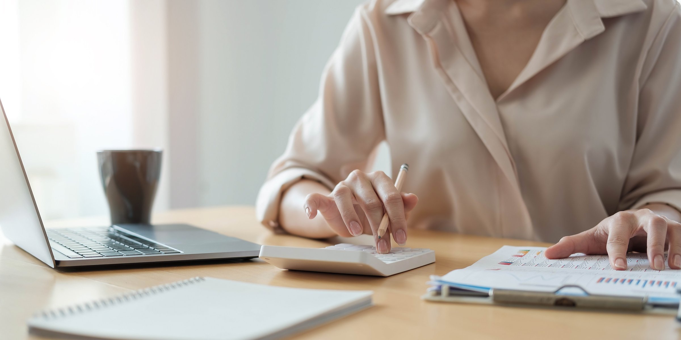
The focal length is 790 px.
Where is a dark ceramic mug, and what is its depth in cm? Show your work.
Pixel: (130, 183)
Opposite edges: (129, 150), (131, 222)
Size in the image = √((131 - 129)² + (222 - 150)²) = 72 px
True size ≈ 10.2 cm
Depth = focal length · true size / size in the image = 790 · 10.2 / 72 = 111.9 cm
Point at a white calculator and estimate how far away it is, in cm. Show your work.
Pixel: (347, 258)
Opposite edges: (260, 257), (434, 261)
Size in the image = √((434 - 260)² + (261 - 257)²) = 174 px
True size ≈ 17.4 cm
Depth = focal length · true size / size in the image = 790 · 17.4 / 174 = 79.0 cm
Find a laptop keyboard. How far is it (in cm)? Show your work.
Pixel: (103, 243)
Opposite edges: (48, 238), (179, 252)
Size in the image = √((179 - 48)² + (252 - 238)²) = 132 px
True size ≈ 15.3 cm
Depth = focal length · true size / size in the image = 790 · 15.3 / 132 = 91.6 cm
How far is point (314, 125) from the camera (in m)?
1.284
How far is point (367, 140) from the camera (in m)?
1.317
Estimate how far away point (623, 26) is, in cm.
111.1
